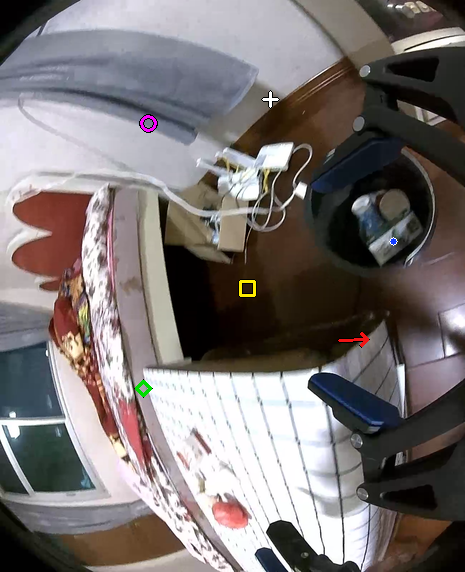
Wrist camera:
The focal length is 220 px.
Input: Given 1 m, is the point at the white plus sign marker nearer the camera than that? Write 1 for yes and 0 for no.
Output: 1
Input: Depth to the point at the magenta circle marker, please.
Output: 0.409 m
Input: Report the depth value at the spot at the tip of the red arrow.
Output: 0.240 m
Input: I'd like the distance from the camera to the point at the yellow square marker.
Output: 0.845 m
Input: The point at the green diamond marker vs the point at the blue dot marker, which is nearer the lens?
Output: The point at the blue dot marker
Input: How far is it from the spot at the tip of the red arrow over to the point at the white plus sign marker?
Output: 0.794 m
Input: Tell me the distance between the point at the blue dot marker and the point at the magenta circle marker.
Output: 0.640 m
